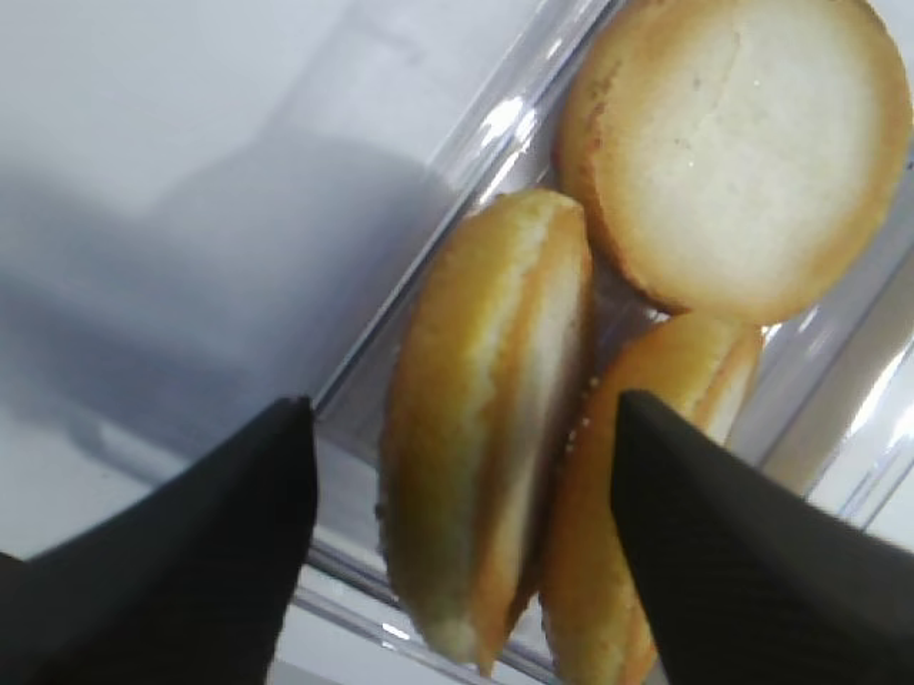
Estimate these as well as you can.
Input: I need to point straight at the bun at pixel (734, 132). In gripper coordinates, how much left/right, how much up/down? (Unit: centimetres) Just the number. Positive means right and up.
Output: (6.9, 4.8)
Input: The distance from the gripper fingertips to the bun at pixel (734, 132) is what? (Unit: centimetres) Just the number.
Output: 11.3
